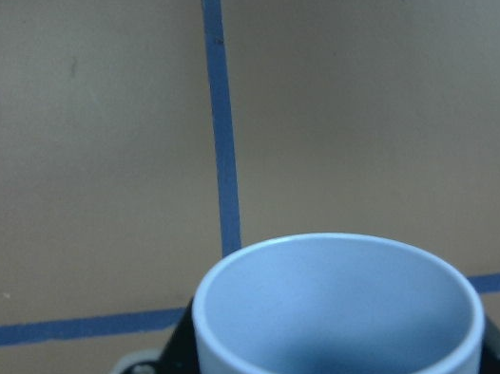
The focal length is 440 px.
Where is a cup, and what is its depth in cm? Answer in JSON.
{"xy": [316, 305], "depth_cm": 16.9}
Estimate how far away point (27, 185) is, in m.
0.221
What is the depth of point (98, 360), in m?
0.217
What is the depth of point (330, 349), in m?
0.161
